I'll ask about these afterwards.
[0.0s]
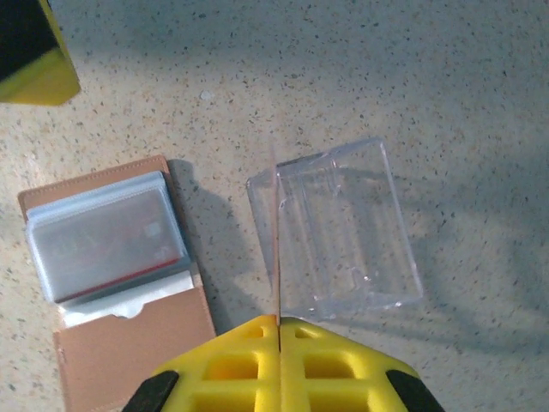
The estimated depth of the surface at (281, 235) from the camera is 26 cm.
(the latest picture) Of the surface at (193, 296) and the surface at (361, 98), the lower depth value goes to the surface at (193, 296).
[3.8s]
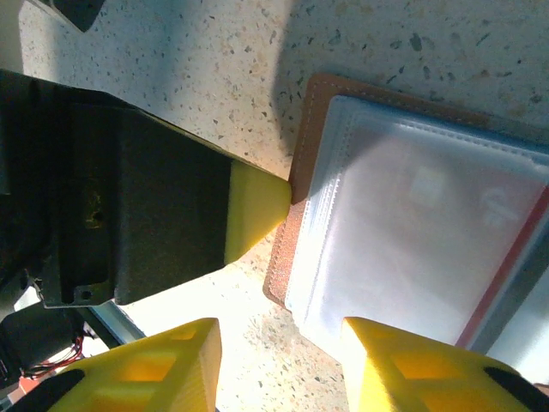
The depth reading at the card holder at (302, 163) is 13 cm.
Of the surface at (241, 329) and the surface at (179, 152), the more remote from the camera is the surface at (241, 329).
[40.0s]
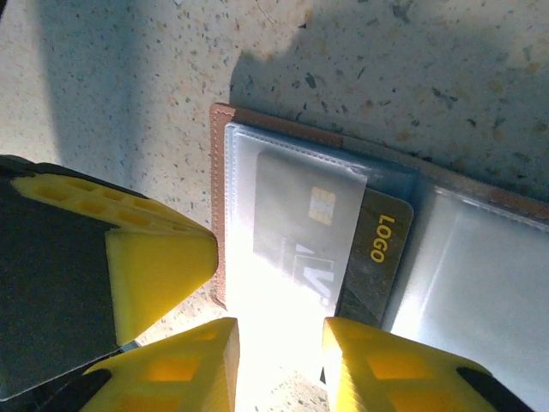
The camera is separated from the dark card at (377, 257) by 10 cm.
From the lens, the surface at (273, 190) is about 12 cm away.
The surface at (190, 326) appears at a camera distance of 23 cm.
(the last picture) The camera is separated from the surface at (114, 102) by 20 cm.
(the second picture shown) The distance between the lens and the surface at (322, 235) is 13 cm.
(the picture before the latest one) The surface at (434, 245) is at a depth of 10 cm.
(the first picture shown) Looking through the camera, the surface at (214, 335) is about 23 cm away.
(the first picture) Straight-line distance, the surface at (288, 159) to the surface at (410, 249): 12 cm.
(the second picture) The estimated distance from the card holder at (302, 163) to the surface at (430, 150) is 5 cm.
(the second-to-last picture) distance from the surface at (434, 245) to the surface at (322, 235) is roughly 4 cm
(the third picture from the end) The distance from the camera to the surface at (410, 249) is 27 cm.
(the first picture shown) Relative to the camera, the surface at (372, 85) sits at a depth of 27 cm.
